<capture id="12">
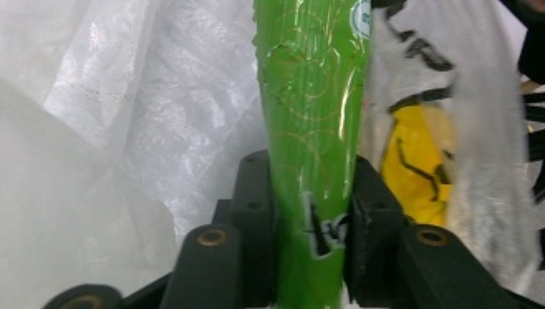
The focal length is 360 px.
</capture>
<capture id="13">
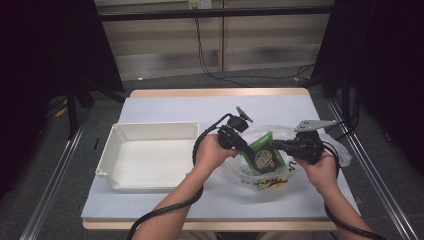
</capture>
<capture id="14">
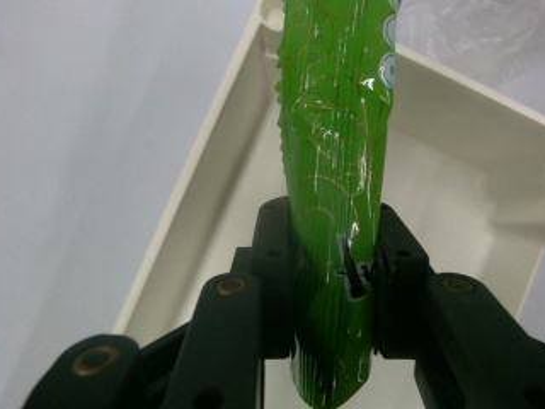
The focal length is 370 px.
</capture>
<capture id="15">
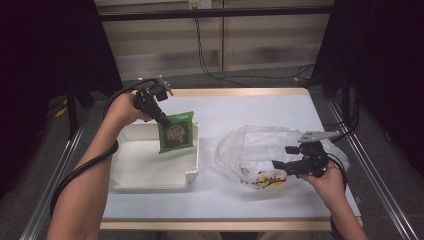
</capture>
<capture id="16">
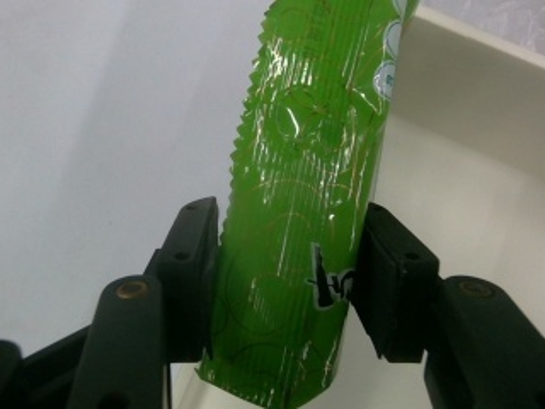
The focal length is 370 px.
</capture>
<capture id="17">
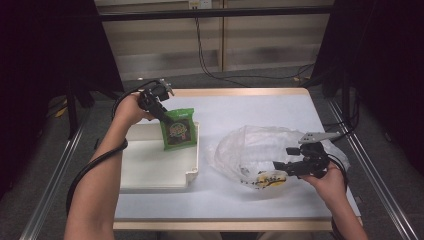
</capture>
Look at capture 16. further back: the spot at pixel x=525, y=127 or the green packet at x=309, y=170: spot at pixel x=525, y=127
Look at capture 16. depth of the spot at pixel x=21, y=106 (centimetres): 20.1
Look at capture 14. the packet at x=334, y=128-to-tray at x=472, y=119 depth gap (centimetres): 10.5
